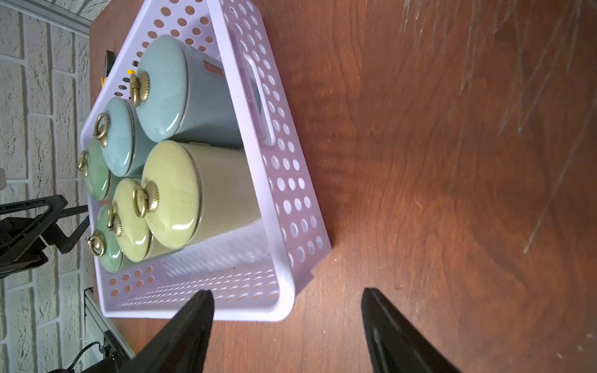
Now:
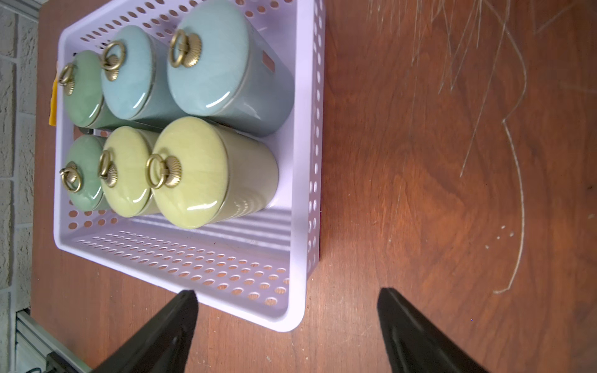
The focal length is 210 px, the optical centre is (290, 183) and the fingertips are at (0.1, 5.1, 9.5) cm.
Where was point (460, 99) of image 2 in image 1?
[533, 146]
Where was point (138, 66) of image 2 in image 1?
[119, 125]
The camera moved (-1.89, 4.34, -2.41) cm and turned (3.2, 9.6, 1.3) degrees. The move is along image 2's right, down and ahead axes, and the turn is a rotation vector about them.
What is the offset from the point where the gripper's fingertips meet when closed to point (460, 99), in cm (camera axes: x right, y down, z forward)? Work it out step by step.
In image 1: (533, 146)
Lens distortion: small
Without the rotation = (533, 146) rotated by (-3.2, -9.6, -1.3) degrees = (462, 158)
Shift in y = 158 - 99 = 59 px
Pixels from centre = 158 - 183 = -25 px
Depth = (focal length · move down - pixels from centre · move ahead) / shift = (210 · 4.34 - (-25) · (-2.41)) / 59 = (911.4 - 60.25) / 59 = 851.15 / 59 = 14.4 cm
Right of the camera ≈ 11.8 cm
Down from the camera ≈ -5.4 cm
Offset = (right, down, depth) - fingertips = (11.8, -5.4, 14.4) - (0.1, 5.1, 9.5) = (11.7, -10.5, 4.9) cm
Would the fingertips close on that exact spot? no
